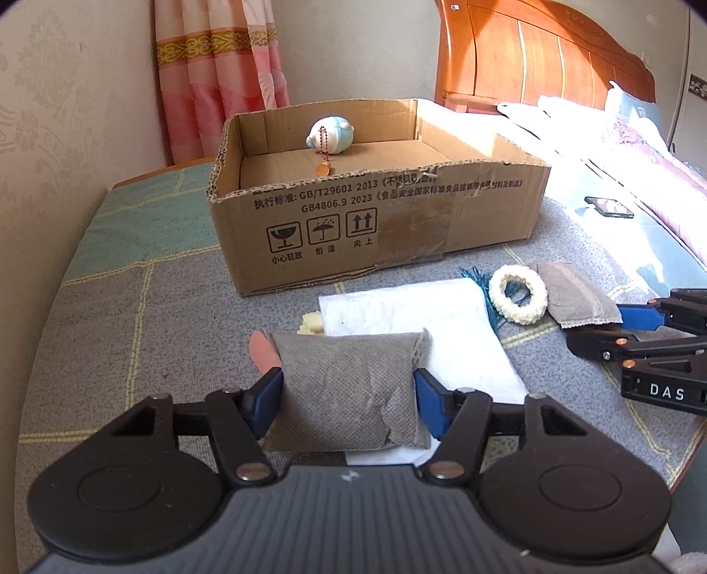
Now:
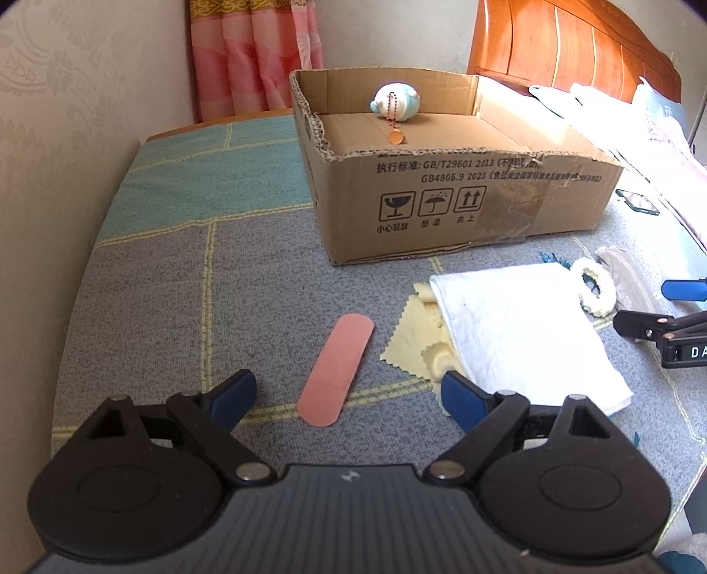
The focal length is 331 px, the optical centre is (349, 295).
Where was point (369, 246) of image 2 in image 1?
[269, 277]
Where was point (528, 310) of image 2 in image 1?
[419, 327]
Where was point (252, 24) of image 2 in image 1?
[215, 67]
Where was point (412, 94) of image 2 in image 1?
[344, 126]
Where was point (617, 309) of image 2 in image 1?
[551, 315]
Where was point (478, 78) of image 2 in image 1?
[417, 102]
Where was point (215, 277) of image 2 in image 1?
[146, 310]
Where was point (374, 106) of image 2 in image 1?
[309, 142]
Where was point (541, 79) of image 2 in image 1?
[510, 96]
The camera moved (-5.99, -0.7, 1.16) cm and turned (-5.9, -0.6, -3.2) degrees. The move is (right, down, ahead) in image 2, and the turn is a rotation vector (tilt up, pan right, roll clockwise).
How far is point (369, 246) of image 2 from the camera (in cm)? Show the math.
Match in image 1: (269, 277)
Lens distortion: small
Without the rotation = (269, 277) rotated by (5.9, 0.6, 3.2) degrees = (274, 238)
Disparity in x = 274 − 369 = -95 px
Pixels from centre = 274 − 349 = -75 px
Depth = (focal length × move right − pixels from centre × move ahead) / disparity = (331 × (-5.99) − (-75) × 1.16) / (-95) = (-1982.69 − (-87)) / (-95) = -1895.69 / (-95) = 20.0 cm
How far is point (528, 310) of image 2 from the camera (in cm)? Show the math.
Match in image 1: (419, 327)
Lens distortion: too large to triangulate
Depth ≈ 16.3 cm
